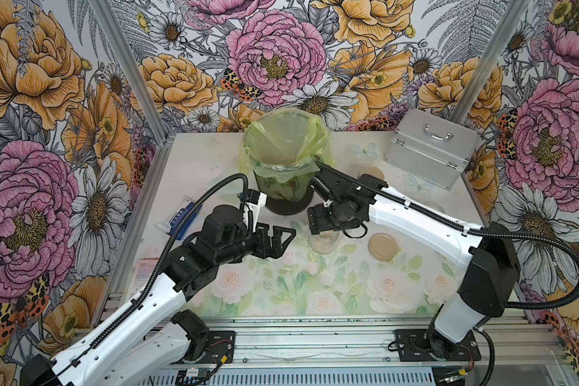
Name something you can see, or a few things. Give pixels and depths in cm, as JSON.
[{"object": "aluminium base rail", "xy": [343, 353], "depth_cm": 74.7}, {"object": "silver metal case", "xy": [436, 149], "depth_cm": 98.4}, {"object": "green plastic bin liner", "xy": [286, 145], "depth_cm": 94.1}]
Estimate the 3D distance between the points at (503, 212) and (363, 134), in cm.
56.3
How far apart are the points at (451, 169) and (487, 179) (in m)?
0.17
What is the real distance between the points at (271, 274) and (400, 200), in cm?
49.0
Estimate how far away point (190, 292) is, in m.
0.53
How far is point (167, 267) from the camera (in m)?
0.53
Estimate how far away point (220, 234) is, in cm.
55.4
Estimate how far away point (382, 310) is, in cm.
81.3
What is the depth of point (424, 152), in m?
1.01
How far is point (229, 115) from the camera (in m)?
1.21
